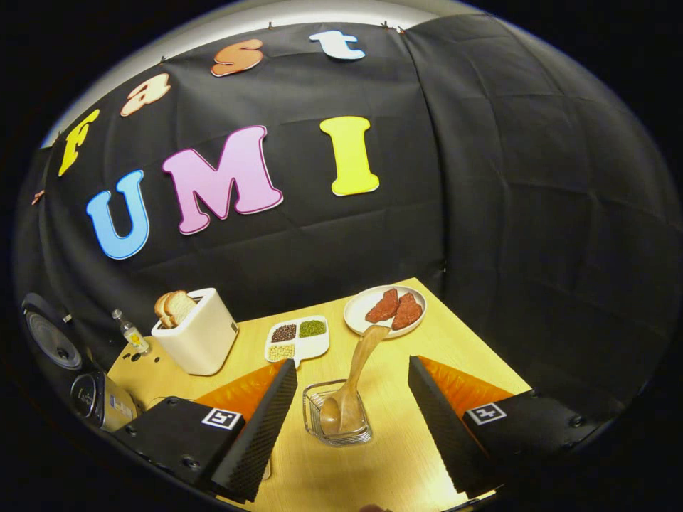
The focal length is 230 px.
Checking: how far is the surface at (x=354, y=265) from the surface at (x=404, y=387) in m?
Answer:
I get 0.537 m.
hey which is further back, the surface at (x=439, y=151) or the surface at (x=237, y=336)
Answer:
The surface at (x=439, y=151), it's more distant.
Find the distance between the surface at (x=404, y=387) and the camera. Give it in m.
Answer:
It's about 0.320 m away.
Let me know the depth of the surface at (x=431, y=237). Give it in m.
Answer:
Depth: 0.861 m.
I need to know: is the surface at (x=354, y=265) nearer the camera than the surface at (x=218, y=268) is? (yes/no)
Answer:
no
If I'm looking through this camera, how far away is the surface at (x=427, y=100) in m?
Answer:
It's 0.689 m away.
how far between the surface at (x=431, y=237) and the surface at (x=439, y=151)
Give it in m.
Answer:
Roughly 0.412 m in a straight line.
